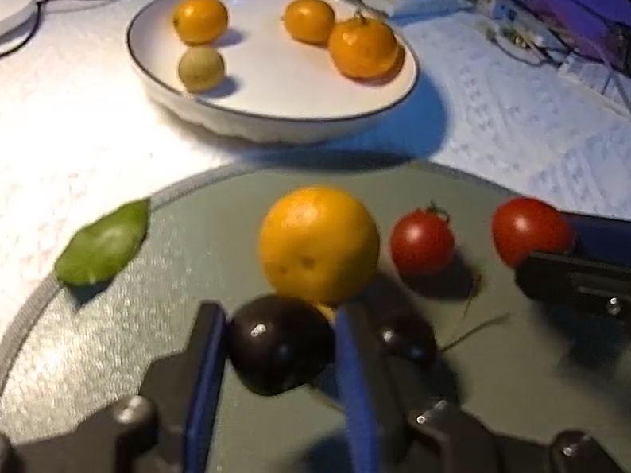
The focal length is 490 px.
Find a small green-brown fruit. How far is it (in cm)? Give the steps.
Pixel: (202, 69)
Endpoints: (177, 72), (224, 67)
Span in the image = √((224 − 177)² + (72 − 67)²) = 47 px
Physical span ≈ 2.6 cm
Depth = focal length × physical span ÷ span in the image = 490 × 2.6 ÷ 47 = 27.1 cm
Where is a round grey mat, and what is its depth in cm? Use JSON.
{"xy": [90, 322], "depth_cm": 16.3}
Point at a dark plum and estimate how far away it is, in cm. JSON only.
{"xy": [281, 354], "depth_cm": 11.0}
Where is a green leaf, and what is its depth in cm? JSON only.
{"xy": [106, 252], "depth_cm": 18.4}
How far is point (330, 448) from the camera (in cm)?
14.4
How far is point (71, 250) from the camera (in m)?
0.182
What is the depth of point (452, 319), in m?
0.186
